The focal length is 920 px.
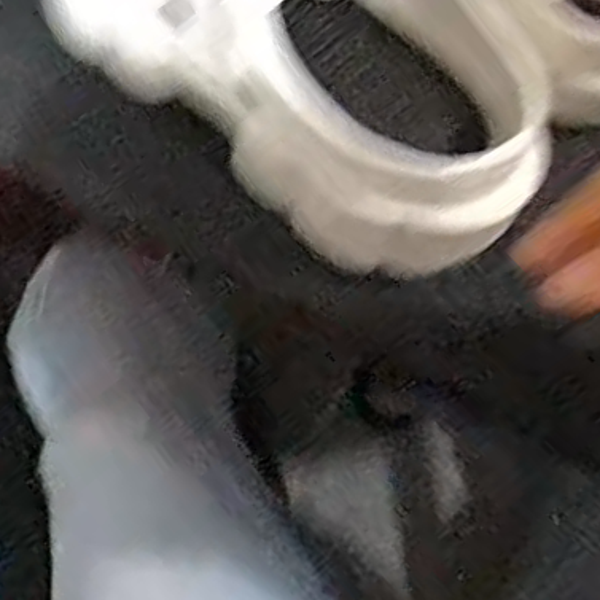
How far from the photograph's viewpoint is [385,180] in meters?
0.34

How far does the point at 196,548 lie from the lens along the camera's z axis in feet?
1.80

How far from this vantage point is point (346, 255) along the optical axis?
38.5 centimetres

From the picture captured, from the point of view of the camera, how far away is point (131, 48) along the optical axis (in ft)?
1.25

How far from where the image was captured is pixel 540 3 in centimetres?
36.9

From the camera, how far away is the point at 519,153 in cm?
34.6

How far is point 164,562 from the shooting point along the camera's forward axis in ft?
1.79

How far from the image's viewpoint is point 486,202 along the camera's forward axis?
14.00 inches

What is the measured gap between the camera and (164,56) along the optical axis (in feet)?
1.22
